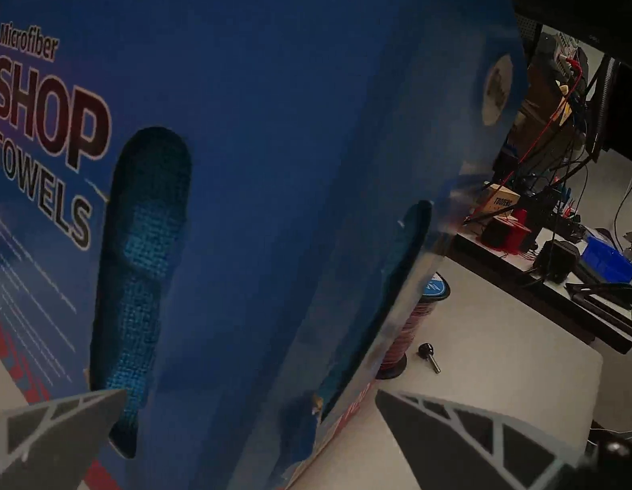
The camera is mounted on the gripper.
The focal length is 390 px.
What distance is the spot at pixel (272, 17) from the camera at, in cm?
That's 6.6 cm.
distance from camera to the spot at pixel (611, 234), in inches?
Roughly 72.7 in from the viewpoint.
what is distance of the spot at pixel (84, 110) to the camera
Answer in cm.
9.7 cm.
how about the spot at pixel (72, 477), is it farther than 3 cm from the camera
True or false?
True.
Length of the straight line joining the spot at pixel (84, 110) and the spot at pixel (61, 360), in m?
Estimated: 0.102 m.
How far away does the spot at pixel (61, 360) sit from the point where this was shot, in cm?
Roughly 13.8 cm from the viewpoint.
